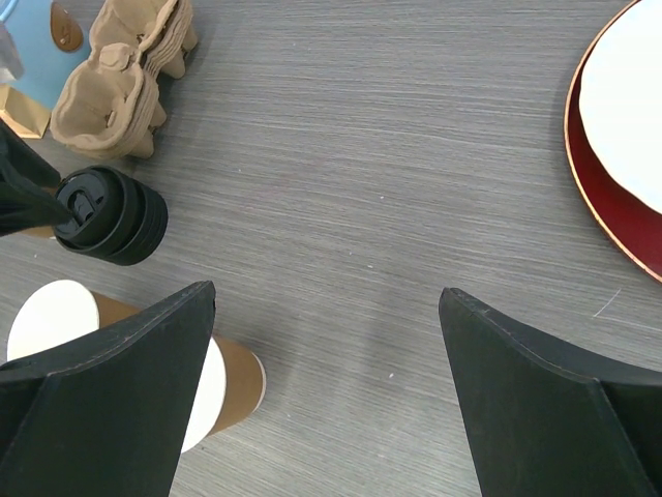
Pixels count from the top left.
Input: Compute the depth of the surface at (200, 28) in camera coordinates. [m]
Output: Roughly 0.498 m
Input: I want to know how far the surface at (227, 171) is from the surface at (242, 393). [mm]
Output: Roughly 231 mm
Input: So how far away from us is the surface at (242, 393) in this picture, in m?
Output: Roughly 0.291 m
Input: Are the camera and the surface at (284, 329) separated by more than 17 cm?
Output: Yes
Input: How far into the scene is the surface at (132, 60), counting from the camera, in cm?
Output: Roughly 41.8 cm
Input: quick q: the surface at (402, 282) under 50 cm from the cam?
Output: Yes
